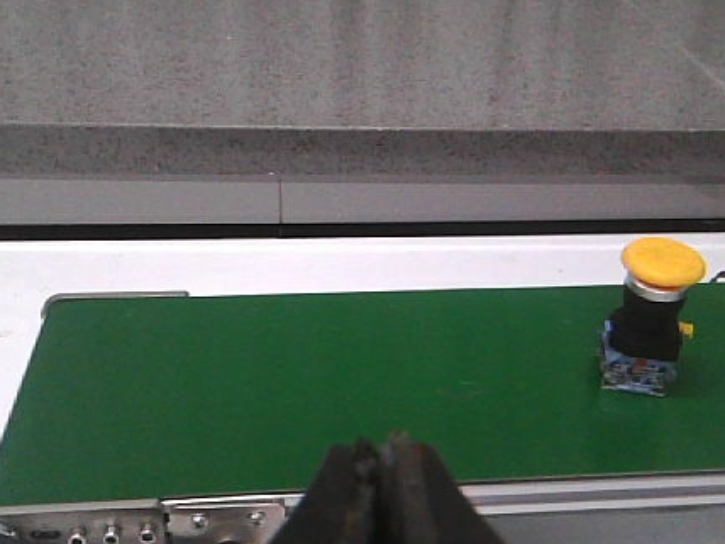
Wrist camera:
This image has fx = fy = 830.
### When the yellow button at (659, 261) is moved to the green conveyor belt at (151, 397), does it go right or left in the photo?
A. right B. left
B

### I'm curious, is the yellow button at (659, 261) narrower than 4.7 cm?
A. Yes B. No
A

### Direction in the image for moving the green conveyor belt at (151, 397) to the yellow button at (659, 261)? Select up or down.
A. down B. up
B

